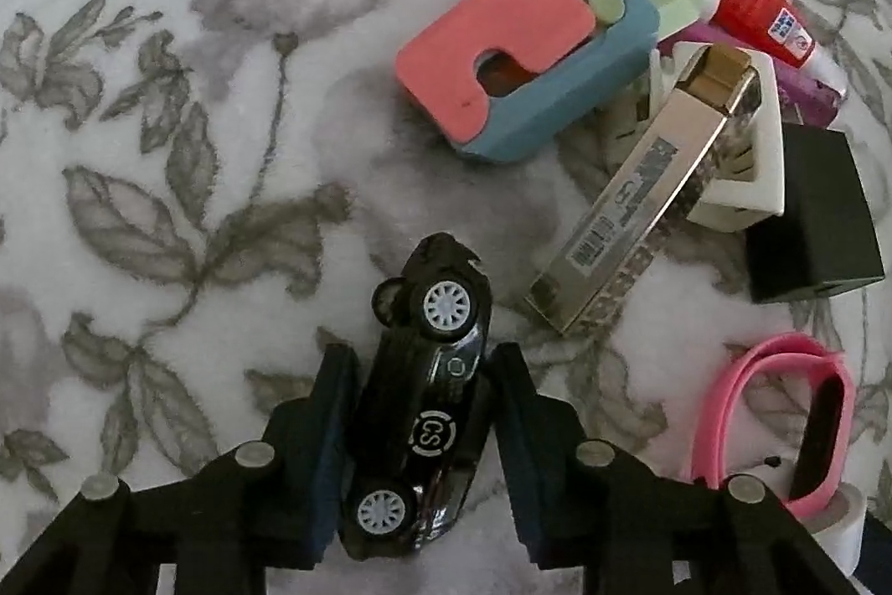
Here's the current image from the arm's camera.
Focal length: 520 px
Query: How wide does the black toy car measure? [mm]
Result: The black toy car is approximately 28 mm in width.
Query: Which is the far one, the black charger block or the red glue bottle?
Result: Of the black charger block and the red glue bottle, the more distant from the viewpoint is the red glue bottle.
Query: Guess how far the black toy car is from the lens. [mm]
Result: The camera sees the black toy car at a depth of 98 mm.
